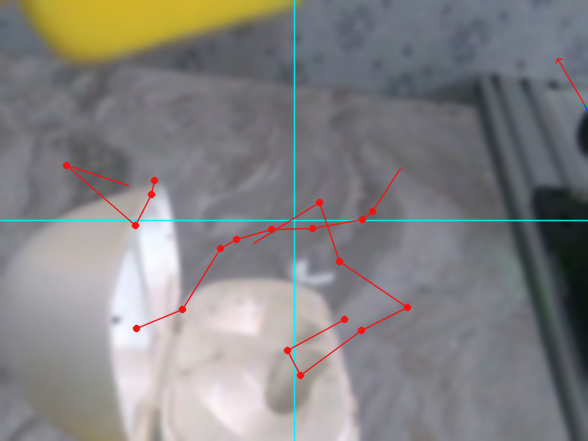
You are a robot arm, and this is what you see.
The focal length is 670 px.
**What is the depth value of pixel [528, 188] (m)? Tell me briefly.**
0.546 m.

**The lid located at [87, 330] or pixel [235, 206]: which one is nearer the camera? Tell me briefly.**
The lid located at [87, 330] sits closer.

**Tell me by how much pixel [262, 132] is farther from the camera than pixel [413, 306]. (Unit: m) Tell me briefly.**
About 0.149 m further away.

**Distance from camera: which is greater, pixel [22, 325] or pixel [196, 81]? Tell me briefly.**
Pixel [196, 81] is more distant.

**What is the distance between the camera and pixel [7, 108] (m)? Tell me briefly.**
Maybe 0.564 m.

